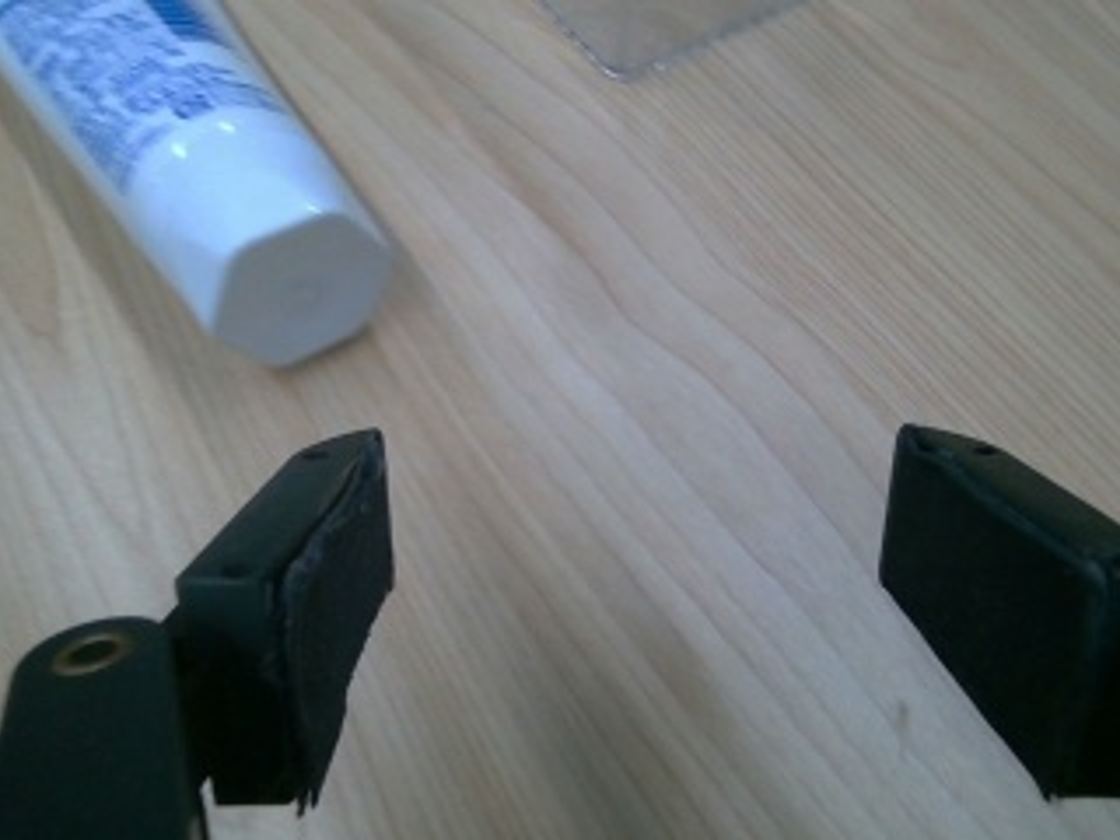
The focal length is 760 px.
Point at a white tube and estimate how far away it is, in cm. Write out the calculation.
Pixel: (134, 75)
Edges: (107, 201), (265, 74)
Size in pixels = sqrt((265 - 107)^2 + (201 - 74)^2) = 203 px
Actual size: about 3.9 cm
Depth = focal length * actual size / size in pixels = 760 * 3.9 / 203 = 14.6 cm
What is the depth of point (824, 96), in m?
0.200
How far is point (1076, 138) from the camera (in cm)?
20.0
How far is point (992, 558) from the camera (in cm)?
7.8
